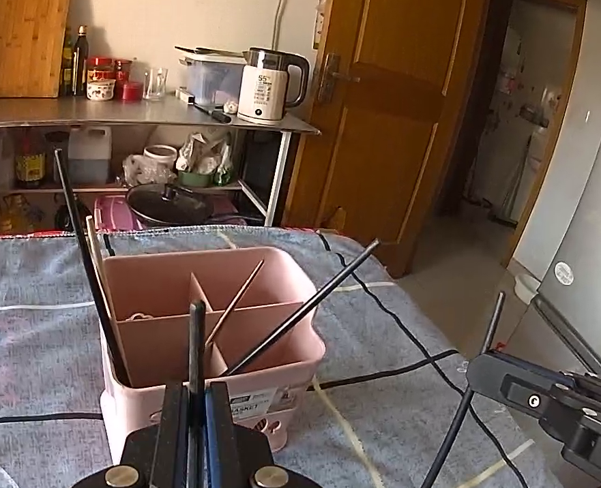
> The point at 378,406 to the point at 144,199, how far?
(A) 116.2 centimeters
(B) 70.5 centimeters
A
> For the point at 378,406 and the point at 162,172, whose distance to the camera is larger?
(A) the point at 162,172
(B) the point at 378,406
A
> distance from camera to the point at 329,240?
(A) 67.7 centimeters
(B) 117.1 centimeters
(C) 22.6 centimeters
(D) 39.1 centimeters
A
> distance from camera to the point at 226,427?
(A) 9.2 centimeters
(B) 15.5 centimeters
A
> I'm checking: the point at 144,199 further than 200 centimeters from the camera?
(A) No
(B) Yes
A
> what is the distance from camera to the point at 267,427 minus the distance to the point at 178,336
(A) 0.4 centimeters
(B) 4.2 centimeters
(C) 1.9 centimeters
(D) 0.9 centimeters
B
> What is the Euclidean distance between the point at 178,336 and the point at 267,427?
(A) 20.3 centimeters
(B) 10.8 centimeters
B
> Not the pixel distance, the real one: how far is the point at 226,427 from the point at 162,172?
(A) 89.7 centimeters
(B) 150.6 centimeters
(C) 53.4 centimeters
(D) 252.8 centimeters
B
